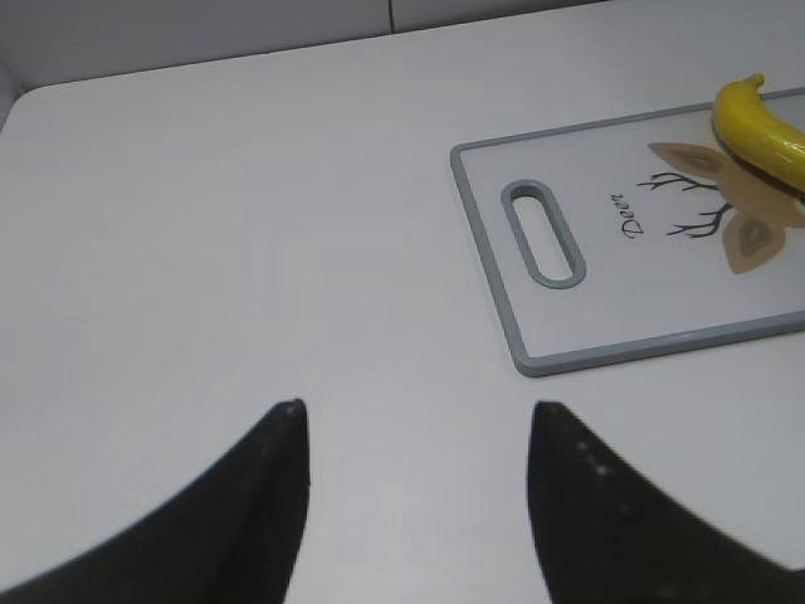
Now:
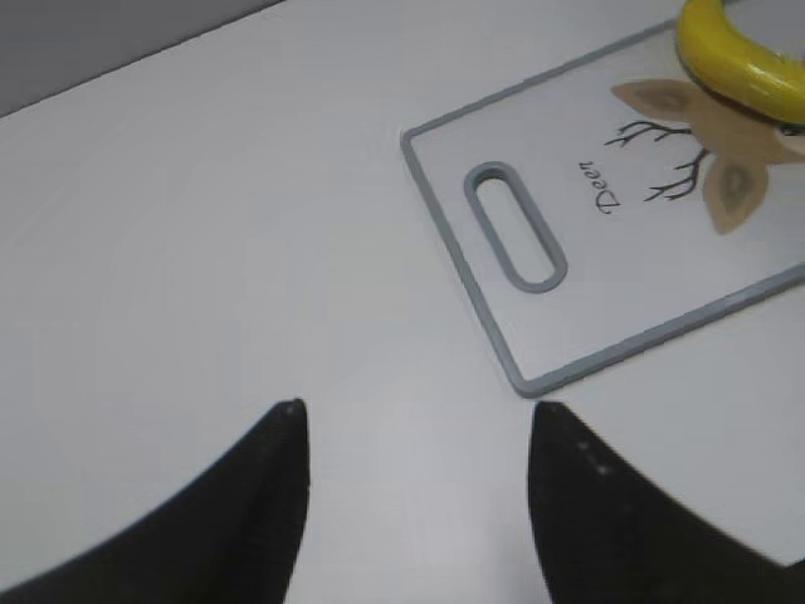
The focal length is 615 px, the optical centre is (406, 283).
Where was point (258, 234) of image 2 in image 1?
[302, 201]
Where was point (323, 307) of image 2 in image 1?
[349, 269]
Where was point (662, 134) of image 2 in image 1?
[690, 185]
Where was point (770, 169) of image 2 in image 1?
[788, 230]
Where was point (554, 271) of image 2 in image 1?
[573, 274]
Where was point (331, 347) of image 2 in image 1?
[348, 303]
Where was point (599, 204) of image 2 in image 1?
[624, 229]
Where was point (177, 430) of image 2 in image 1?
[182, 346]
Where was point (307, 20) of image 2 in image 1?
[387, 54]
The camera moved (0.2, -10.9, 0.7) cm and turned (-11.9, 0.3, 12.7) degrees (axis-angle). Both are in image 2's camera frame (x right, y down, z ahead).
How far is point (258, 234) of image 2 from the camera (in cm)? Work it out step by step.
In image 1: (302, 201)
Lens distortion: small
With the camera's turn undone = (302, 201) rotated by (11.9, -0.3, -12.7) degrees = (263, 93)
Shift in y = 93 - 234 = -141 px
Pixels from centre = 93 - 283 = -190 px
Depth = (focal length * move down - pixels from centre * move ahead) / shift = (615 * (-10.9) - (-190) * 0.7) / (-141) = (-6703.5 - (-133)) / (-141) = -6570.5 / (-141) = 46.6 cm
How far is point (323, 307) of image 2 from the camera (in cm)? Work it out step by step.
In image 1: (349, 269)
Lens distortion: small
With the camera's turn undone = (349, 269) rotated by (11.9, -0.3, -12.7) degrees = (328, 154)
Shift in y = 154 - 307 = -153 px
Pixels from centre = 154 - 283 = -129 px
Depth = (focal length * move down - pixels from centre * move ahead) / shift = (615 * (-10.9) - (-129) * 0.7) / (-153) = (-6703.5 - (-90.3)) / (-153) = -6613.2 / (-153) = 43.2 cm
